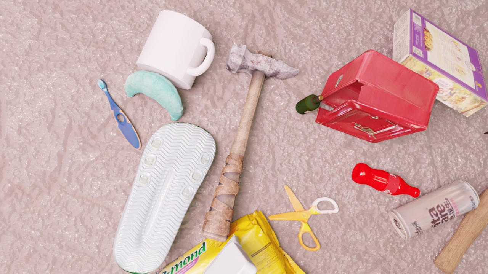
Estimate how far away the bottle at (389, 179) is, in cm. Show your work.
Endpoints: (352, 171), (420, 194)
True size ≈ 12.5 cm
Size in the image = √((420 - 352)² + (194 - 171)²) = 72 px
Focal length ≈ 350 px
Depth = focal length · true size / size in the image = 350 · 12.5 / 72 = 60.8 cm
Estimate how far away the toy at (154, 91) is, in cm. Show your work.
Endpoints: (126, 78), (183, 108)
True size ≈ 10.3 cm
Size in the image = √((183 - 126)² + (108 - 78)²) = 64 px
Depth = focal length · true size / size in the image = 350 · 10.3 / 64 = 56.3 cm
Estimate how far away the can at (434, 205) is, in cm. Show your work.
Endpoints: (393, 227), (475, 189)
True size ≈ 15.4 cm
Size in the image = √((475 - 393)² + (227 - 189)²) = 90 px
Depth = focal length · true size / size in the image = 350 · 15.4 / 90 = 59.9 cm
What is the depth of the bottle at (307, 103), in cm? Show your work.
Endpoints: (295, 109), (323, 97)
True size ≈ 4.9 cm
Size in the image = √((323 - 295)² + (109 - 97)²) = 30 px
Depth = focal length · true size / size in the image = 350 · 4.9 / 30 = 57.2 cm
